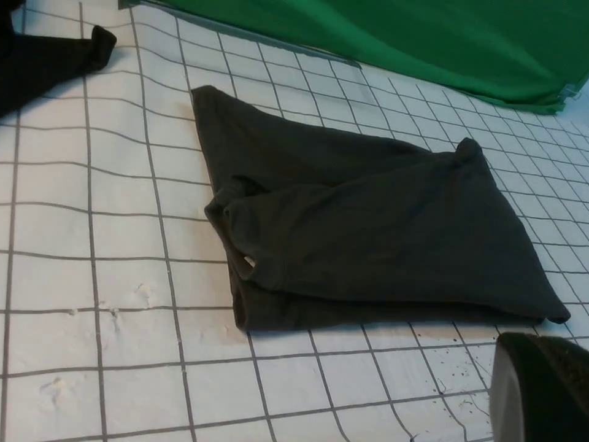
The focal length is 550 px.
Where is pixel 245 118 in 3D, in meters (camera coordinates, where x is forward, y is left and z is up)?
(0.501, 0.043, 0.092)

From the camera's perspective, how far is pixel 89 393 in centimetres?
31.2

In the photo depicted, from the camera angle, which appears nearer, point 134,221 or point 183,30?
point 134,221

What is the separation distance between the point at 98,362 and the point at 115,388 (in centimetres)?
1.9

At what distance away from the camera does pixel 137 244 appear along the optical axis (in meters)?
0.391

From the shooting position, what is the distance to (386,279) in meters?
0.411

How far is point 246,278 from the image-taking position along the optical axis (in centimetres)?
36.6

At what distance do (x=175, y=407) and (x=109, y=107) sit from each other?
0.260 metres

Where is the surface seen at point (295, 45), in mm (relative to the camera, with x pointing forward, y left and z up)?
(665, -1, 209)

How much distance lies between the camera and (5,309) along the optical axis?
1.069 ft

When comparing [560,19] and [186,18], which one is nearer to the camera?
[186,18]

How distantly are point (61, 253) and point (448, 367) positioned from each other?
0.959 ft

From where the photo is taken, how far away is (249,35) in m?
0.637

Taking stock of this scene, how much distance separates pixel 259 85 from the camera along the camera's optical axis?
58.3 cm

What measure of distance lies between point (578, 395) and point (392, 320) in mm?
362

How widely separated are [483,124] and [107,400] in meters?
0.617

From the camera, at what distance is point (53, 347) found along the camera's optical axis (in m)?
0.321

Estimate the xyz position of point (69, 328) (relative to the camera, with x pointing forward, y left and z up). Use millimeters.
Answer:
(332, 131, -63)

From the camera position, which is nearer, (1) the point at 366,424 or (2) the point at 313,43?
(1) the point at 366,424

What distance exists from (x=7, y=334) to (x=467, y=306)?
354 mm

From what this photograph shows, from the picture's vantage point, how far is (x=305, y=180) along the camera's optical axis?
492 millimetres

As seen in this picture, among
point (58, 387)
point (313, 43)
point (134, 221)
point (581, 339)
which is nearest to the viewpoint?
point (58, 387)

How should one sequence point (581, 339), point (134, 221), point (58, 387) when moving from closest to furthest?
point (58, 387) → point (134, 221) → point (581, 339)
